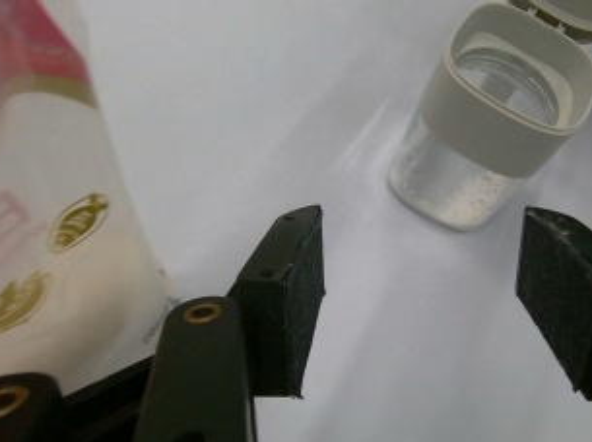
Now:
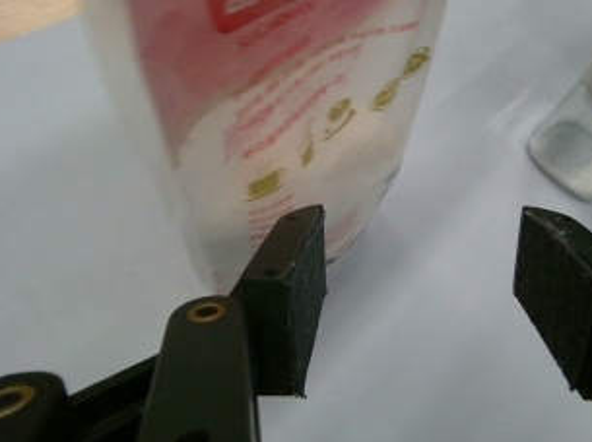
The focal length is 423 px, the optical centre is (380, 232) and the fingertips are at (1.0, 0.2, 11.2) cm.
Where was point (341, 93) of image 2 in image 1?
out of view
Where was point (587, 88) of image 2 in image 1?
[425, 120]
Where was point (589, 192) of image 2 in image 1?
[463, 224]
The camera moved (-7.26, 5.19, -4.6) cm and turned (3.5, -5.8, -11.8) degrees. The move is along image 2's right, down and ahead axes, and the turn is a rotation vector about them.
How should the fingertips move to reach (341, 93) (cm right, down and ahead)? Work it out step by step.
Same point in image 1: out of view, so can't triangulate
Depth: about 13.3 cm
Right of the camera = (x - centre x) * depth / focal length = (341 - 380) * 13.3 / 423 = -1.2 cm
Down from the camera = (y - centre y) * depth / focal length = (93 - 232) * 13.3 / 423 = -4.4 cm
From the fingertips = (right, down, depth) - fingertips = (-1.2, -4.4, 13.3) - (1.0, 0.2, 11.2) = (-2.2, -4.6, 2.1) cm
Between the fingers? no
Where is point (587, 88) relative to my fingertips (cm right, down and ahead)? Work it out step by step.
Same point in image 1: (425, 120)
Lens distortion: small
Without the rotation = (425, 120) rotated by (-3.5, 5.8, 11.8) degrees = (487, 161)
Disparity in x = 487 - 587 = -100 px
Pixels from centre = 487 - 380 = 107 px
Depth = (focal length * move right - pixels from centre * move ahead) / disparity = (423 * (-7.26) - 107 * (-4.6)) / (-100) = (-3070.98 - (-492.2)) / (-100) = -2578.78 / (-100) = 25.8 cm
Right of the camera = (x - centre x) * depth / focal length = (587 - 380) * 25.8 / 423 = 12.6 cm
Down from the camera = (y - centre y) * depth / focal length = (88 - 232) * 25.8 / 423 = -8.8 cm
From the fingertips = (right, down, depth) - fingertips = (12.6, -8.8, 25.8) - (1.0, 0.2, 11.2) = (11.6, -9.0, 14.6) cm
Between the fingers? no
